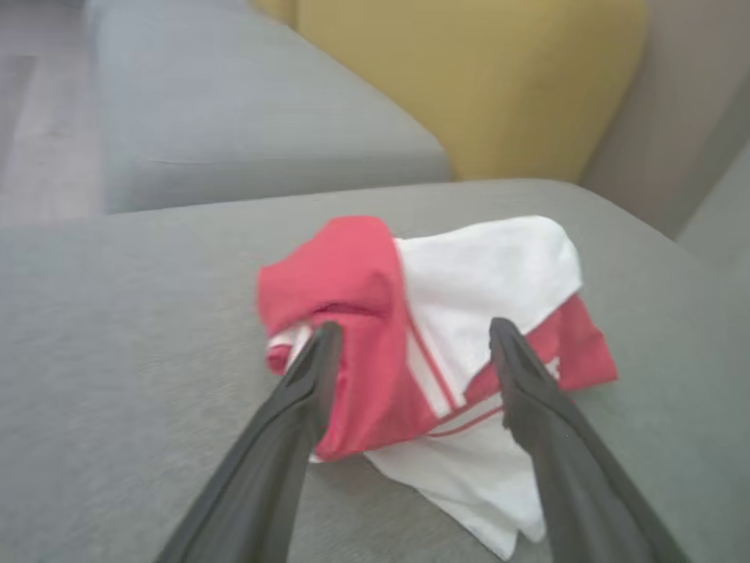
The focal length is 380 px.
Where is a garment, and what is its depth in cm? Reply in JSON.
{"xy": [415, 294], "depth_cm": 18.2}
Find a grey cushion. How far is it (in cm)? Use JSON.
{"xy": [95, 381], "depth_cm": 20.4}
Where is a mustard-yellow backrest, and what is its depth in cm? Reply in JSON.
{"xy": [508, 71], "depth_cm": 65.8}
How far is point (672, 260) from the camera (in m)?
0.51
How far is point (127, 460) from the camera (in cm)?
18.0
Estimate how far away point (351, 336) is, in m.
0.16
